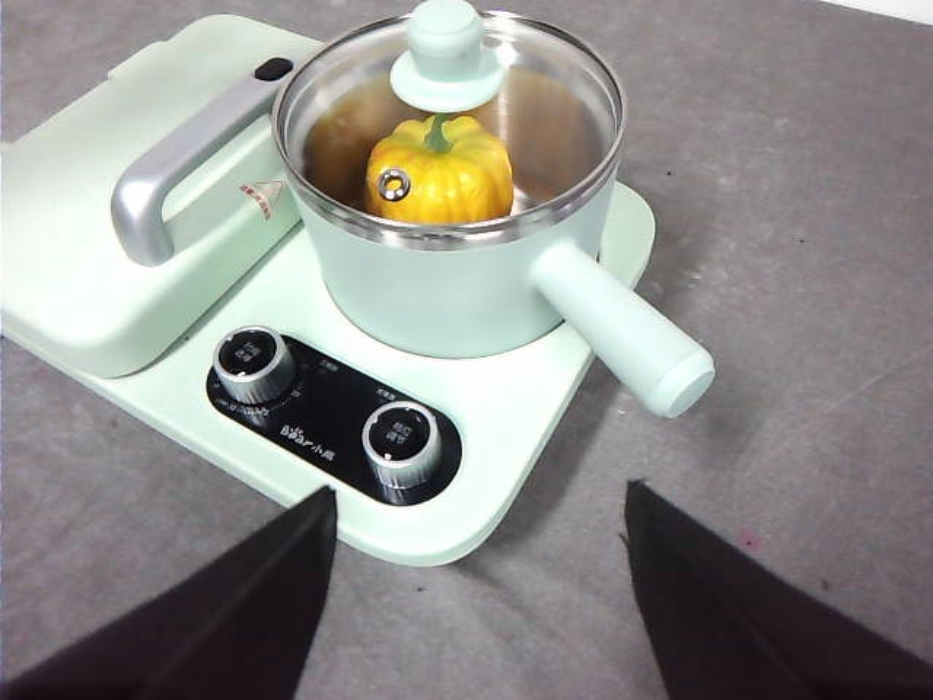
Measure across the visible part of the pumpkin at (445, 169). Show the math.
Physical span ≈ 7.6 cm
Opposite edges: (366, 169), (512, 169)
Span in the image = 512 - 366 = 146 px
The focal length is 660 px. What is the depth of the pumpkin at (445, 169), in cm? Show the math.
Distance = focal length * physical span / span in the image = 660 * 7.6 / 146 = 34.4 cm
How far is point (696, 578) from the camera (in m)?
0.09
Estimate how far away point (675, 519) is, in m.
0.10
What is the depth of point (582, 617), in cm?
30.8
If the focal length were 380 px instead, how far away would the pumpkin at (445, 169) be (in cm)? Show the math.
Distance = focal length * physical span / span in the image = 380 * 7.6 / 146 = 19.8 cm
